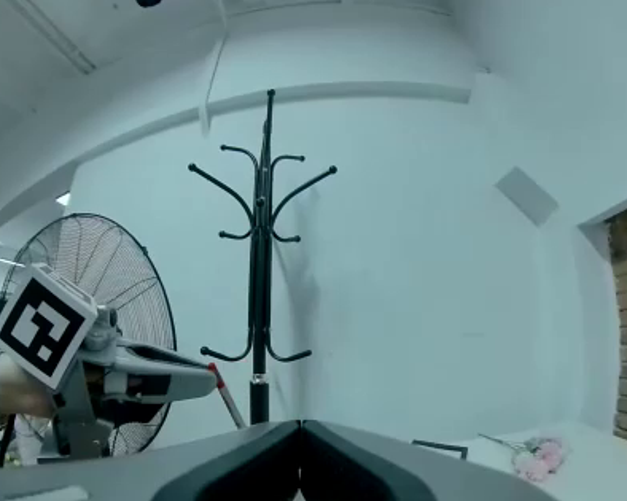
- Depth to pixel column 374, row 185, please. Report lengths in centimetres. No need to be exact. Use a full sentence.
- From the lens, pixel column 374, row 185 is about 86 cm away.
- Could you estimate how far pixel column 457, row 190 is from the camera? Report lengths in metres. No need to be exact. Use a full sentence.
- Measured from the camera, pixel column 457, row 190 is 0.82 m away.
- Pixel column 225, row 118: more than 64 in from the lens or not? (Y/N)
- N
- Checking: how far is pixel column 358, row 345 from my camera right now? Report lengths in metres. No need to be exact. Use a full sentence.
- Pixel column 358, row 345 lies at roughly 0.69 m from the camera.
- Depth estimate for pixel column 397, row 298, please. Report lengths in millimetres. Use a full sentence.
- Pixel column 397, row 298 appears at a camera distance of 724 mm.
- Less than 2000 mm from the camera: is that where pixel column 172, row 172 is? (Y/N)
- Y
